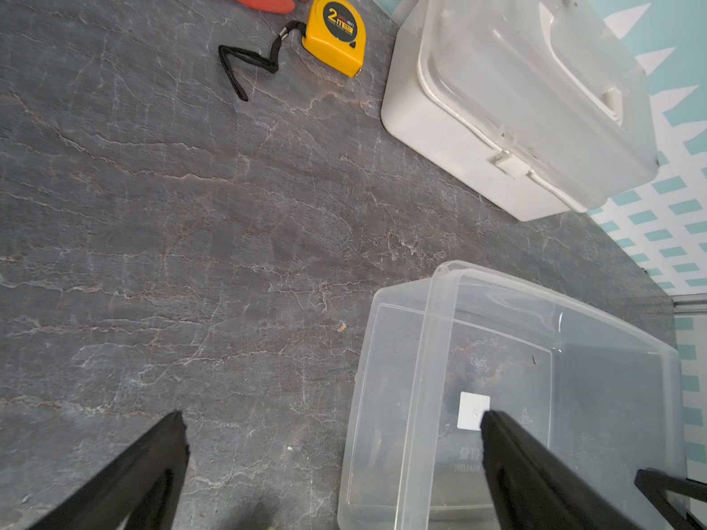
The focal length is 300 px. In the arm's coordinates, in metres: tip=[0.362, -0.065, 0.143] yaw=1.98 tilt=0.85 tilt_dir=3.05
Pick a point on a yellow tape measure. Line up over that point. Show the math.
Yellow tape measure: at (333, 30)
Where the gripper would land: (239, 384)
Error right in the picture: about 0.055 m
Error up in the picture: about 0.282 m
Picture right, in the arm's axes = (cos(yaw), sin(yaw)) = (cos(1.98), sin(1.98)) = (-0.398, 0.917)
Picture up, in the arm's axes = (-sin(yaw), cos(yaw)) = (-0.917, -0.398)
Move = error right * picture right + error up * picture up = 0.055 * (-0.398, 0.917) + 0.282 * (-0.917, -0.398) = (-0.280, -0.062) m
New position = tip + move = (0.362, -0.065) + (-0.280, -0.062) = (0.082, -0.127) m
Distance to move = sqrt((-0.280)^2 + (-0.062)^2) = 0.287 m
Lined up already (within 0.02 m)? 0.287 >= 0.02, so no
